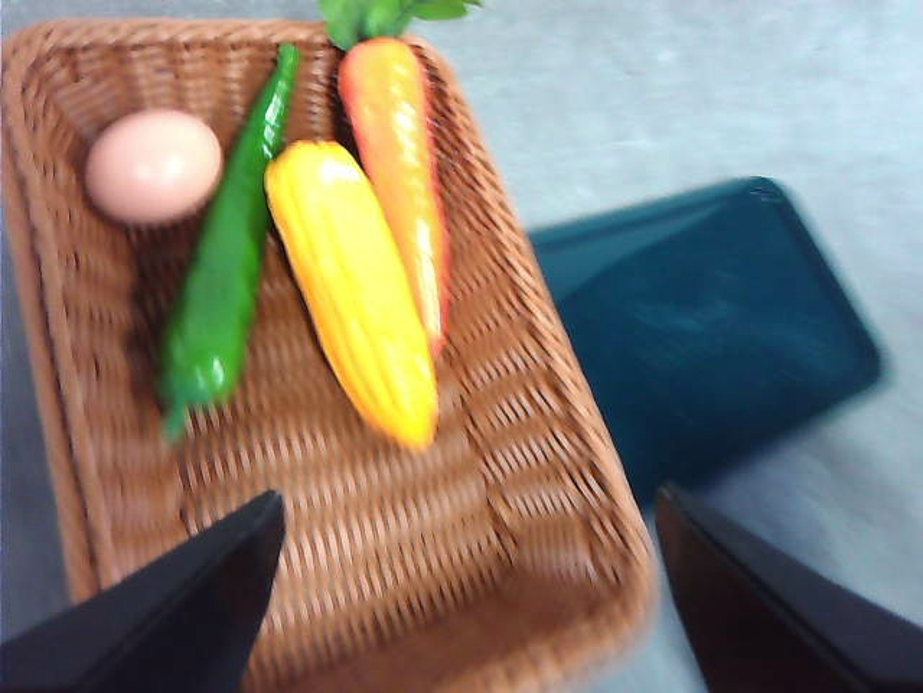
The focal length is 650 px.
Query: Filling the blank in 'the red-orange carrot is to the ___ of the green pod', which word makes it false, right or left?
Result: Left.
Query: Suppose the robot is aiming for the red-orange carrot but is positioned above the pinkish-tan egg at pixel (x=152, y=163) by mistake. To fix this, should it move left or right?
Result: Right.
Query: Seen from the wrist camera, if the gripper carried a box over to the corn, which way would the gripper move, left or right?
Result: Left.
Query: Would it be wrong to deny that the pinkish-tan egg at pixel (x=152, y=163) is to the right of the corn, from the camera's perspective?
Result: No.
Query: Reading the picture as a north-up map, is the red-orange carrot further north than the green pod?
Result: Yes.
Query: Would turning the camera left reduce the error in centring the green pod?
Result: Yes.
